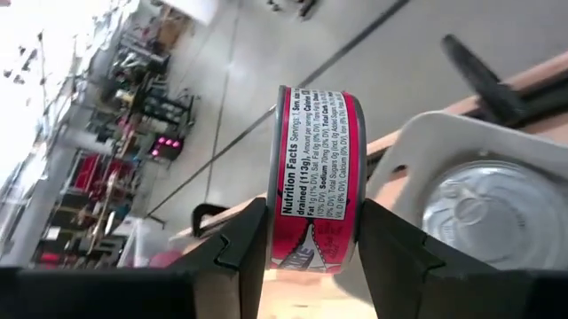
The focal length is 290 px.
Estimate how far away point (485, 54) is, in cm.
112.8
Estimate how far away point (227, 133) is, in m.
3.320
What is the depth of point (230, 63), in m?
4.140
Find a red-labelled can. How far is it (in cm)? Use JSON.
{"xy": [316, 175], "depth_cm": 9.8}
